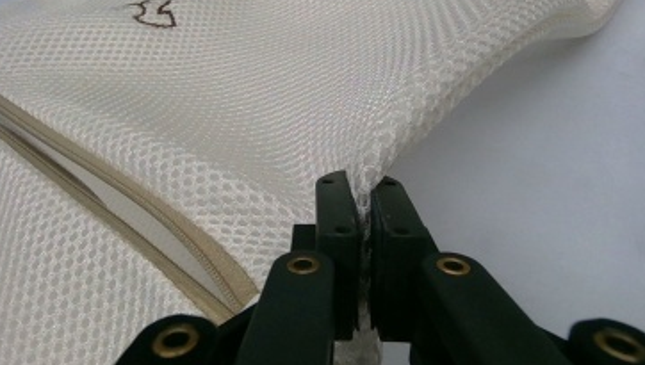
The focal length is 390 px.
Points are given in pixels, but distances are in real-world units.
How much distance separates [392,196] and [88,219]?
0.09m

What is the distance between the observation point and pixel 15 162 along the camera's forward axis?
0.15 metres

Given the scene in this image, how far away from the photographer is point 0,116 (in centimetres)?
16.8

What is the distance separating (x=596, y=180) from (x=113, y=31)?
242mm

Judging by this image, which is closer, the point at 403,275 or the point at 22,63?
the point at 403,275

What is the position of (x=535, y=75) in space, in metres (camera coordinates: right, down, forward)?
(0.112, -0.056, 0.204)

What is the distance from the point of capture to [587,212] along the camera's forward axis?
15.7 cm

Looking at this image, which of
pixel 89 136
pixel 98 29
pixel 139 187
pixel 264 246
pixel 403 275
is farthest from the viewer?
pixel 98 29

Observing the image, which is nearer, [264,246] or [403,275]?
[403,275]

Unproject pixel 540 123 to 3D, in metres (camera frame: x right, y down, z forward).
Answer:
(0.105, -0.028, 0.185)

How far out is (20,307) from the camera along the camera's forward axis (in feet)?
0.36

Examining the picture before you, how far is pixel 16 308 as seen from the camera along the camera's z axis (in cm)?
11.0

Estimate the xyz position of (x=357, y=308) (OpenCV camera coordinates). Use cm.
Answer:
(0.7, 2.7, 8.2)

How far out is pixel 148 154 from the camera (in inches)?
5.18

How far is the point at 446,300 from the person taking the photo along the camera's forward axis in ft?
0.20

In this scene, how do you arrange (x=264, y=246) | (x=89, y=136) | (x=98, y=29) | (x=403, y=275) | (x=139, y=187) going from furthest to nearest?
(x=98, y=29) → (x=89, y=136) → (x=139, y=187) → (x=264, y=246) → (x=403, y=275)

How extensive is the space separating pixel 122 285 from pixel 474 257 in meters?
0.12

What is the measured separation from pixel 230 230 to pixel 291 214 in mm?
17

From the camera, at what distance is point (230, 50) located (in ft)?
0.67

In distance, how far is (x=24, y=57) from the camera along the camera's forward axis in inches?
7.38

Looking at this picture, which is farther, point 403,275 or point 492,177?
point 492,177

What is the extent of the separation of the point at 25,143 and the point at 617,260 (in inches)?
9.49

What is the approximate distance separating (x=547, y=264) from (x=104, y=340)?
15.0 cm
